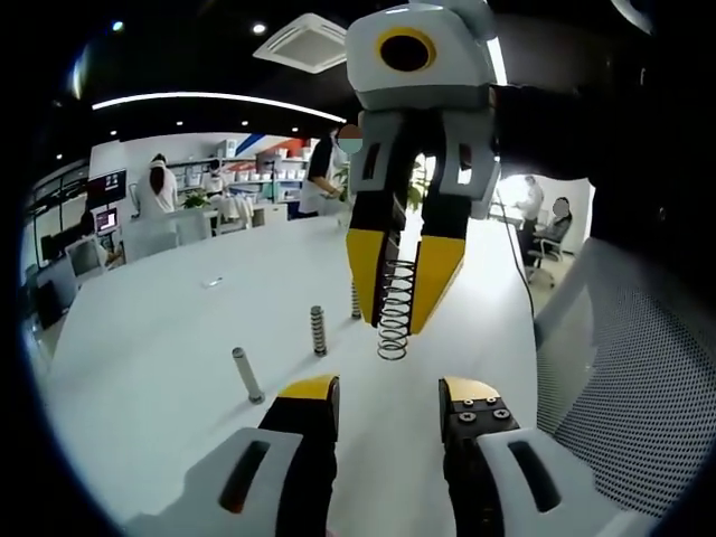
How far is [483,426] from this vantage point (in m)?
0.062

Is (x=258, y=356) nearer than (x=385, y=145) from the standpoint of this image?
No

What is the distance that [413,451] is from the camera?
14.1 cm

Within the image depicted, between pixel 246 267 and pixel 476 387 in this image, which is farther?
pixel 246 267

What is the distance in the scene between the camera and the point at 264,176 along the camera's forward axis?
356.3cm

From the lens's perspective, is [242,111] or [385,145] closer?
[385,145]

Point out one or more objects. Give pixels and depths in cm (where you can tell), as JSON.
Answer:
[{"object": "held spring", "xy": [391, 312]}, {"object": "bare pin", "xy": [247, 375], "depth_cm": 16.4}, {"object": "spring-covered pin", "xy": [319, 329], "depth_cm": 24.4}]

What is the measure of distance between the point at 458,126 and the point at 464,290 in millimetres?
371

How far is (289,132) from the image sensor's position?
12.725 feet

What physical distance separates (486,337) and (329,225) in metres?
0.980

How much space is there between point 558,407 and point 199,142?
4.827 meters

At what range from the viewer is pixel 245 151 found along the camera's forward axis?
3528mm

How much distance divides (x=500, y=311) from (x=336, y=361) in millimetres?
279

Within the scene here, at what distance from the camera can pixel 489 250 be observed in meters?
0.789

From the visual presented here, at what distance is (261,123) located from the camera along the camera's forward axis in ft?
11.039

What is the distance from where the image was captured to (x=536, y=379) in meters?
0.203

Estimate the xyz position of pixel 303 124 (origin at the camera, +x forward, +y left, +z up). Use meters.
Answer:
(3.981, 1.524, 3.108)

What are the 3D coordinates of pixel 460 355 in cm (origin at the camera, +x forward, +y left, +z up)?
(25.5, -9.7, -9.3)
